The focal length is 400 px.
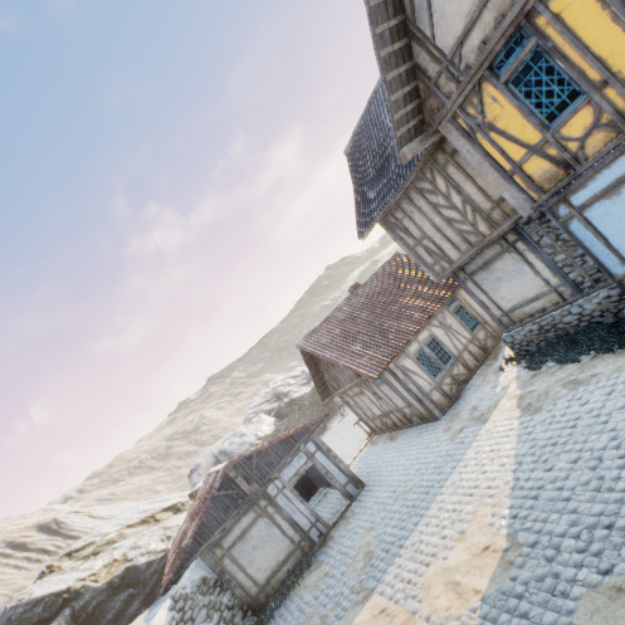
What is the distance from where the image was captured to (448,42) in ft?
28.6

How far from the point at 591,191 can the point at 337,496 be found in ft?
47.5

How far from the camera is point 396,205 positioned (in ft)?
43.7

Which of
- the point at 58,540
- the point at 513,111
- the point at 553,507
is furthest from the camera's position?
the point at 58,540

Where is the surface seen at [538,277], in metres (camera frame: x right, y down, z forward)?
(6.77, -0.99, 11.98)

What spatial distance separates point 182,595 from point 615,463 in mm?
12129

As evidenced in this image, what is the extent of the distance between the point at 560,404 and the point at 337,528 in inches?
349

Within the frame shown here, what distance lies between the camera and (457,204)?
11.8m

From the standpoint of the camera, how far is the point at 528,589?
6.07m

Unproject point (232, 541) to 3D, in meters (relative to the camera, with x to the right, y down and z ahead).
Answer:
(-2.78, 7.99, 13.39)

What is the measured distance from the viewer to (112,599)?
20.5 m

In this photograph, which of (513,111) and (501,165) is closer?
(513,111)

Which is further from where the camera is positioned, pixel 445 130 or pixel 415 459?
pixel 415 459

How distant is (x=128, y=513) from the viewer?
28.3m

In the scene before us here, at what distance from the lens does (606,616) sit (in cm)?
486

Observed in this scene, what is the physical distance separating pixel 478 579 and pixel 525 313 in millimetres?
8664

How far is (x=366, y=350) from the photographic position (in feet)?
52.9

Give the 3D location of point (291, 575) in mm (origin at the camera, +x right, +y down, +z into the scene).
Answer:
(-746, 9311, 13453)

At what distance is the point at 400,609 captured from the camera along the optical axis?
7979 mm

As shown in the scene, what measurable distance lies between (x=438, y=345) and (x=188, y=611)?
12672mm

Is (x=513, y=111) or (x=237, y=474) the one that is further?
(x=237, y=474)

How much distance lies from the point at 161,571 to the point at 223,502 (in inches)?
459

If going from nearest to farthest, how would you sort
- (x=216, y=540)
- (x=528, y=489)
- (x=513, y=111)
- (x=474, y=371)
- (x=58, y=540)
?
(x=528, y=489), (x=513, y=111), (x=216, y=540), (x=474, y=371), (x=58, y=540)
